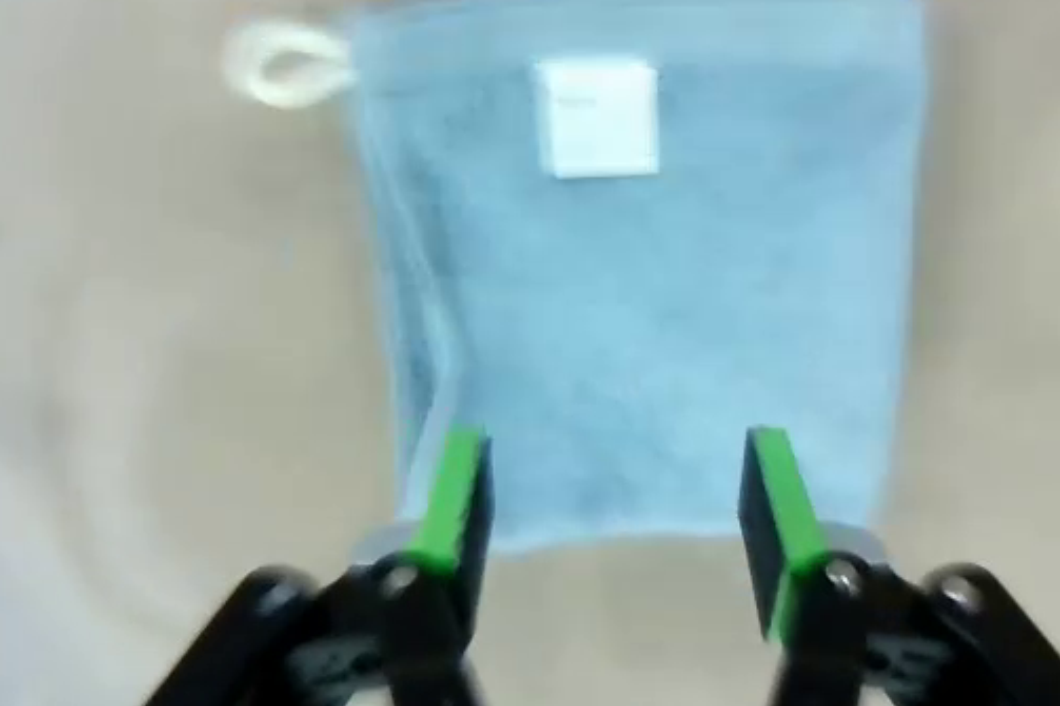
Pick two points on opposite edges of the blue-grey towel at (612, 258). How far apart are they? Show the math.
Actual size ≈ 17.0 cm
Opposite edges: (380, 276), (912, 235)
Size in the image = sqrt((912 - 380)^2 + (276 - 235)^2) = 534 px
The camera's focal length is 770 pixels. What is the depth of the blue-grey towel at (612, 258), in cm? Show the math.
Depth = focal length * actual size / size in the image = 770 * 17.0 / 534 = 24.5 cm
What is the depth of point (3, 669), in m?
0.39
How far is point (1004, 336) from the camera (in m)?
0.25
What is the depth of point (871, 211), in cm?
22.3
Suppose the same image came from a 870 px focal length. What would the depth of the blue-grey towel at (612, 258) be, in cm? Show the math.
Depth = focal length * actual size / size in the image = 870 * 17.0 / 534 = 27.7 cm
